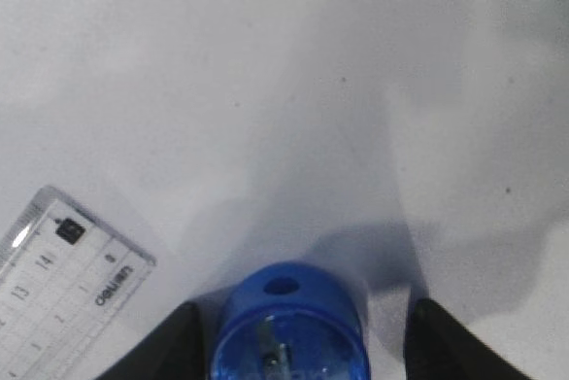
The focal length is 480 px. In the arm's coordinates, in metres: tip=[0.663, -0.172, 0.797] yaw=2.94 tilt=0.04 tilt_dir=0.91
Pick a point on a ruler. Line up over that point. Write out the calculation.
Ruler: pixel (67, 271)
Going straight down, the gripper lands at: (303, 314)
Error right in the image ≈ -0.056 m
Error up in the image ≈ 0.013 m
Image right, in the arm's axes = (cos(yaw), sin(yaw)) = (cos(2.94), sin(2.94)) = (-0.980, 0.200)
Image up, in the arm's axes = (-sin(yaw), cos(yaw)) = (-0.200, -0.980)
Move = error right · image right + error up · image up = -0.056 · (-0.980, 0.200) + 0.013 · (-0.200, -0.980) = (0.052, -0.024) m
Target = tip + move = (0.663, -0.172) + (0.052, -0.024) = (0.715, -0.196) m
Distance to move = √(0.052² + (-0.024)²) = 0.057 m
Already lined up (within 0.02 m)? 0.057 ≥ 0.02, so no
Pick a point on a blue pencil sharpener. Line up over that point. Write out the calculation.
Blue pencil sharpener: pixel (289, 376)
Going straight down, the gripper lands at: (303, 314)
Error right in the image ≈ -0.003 m
Error up in the image ≈ -0.003 m
Image right, in the arm's axes = (cos(yaw), sin(yaw)) = (cos(2.94), sin(2.94)) = (-0.980, 0.200)
Image up, in the arm's axes = (-sin(yaw), cos(yaw)) = (-0.200, -0.980)
Move = error right · image right + error up · image up = -0.003 · (-0.980, 0.200) + (-0.003) · (-0.200, -0.980) = (0.004, 0.002) m
Target = tip + move = (0.663, -0.172) + (0.004, 0.002) = (0.667, -0.170) m
Distance to move = √(0.004² + 0.002²) = 0.004 m
Already lined up (within 0.02 m)? 0.004 < 0.02, so yes
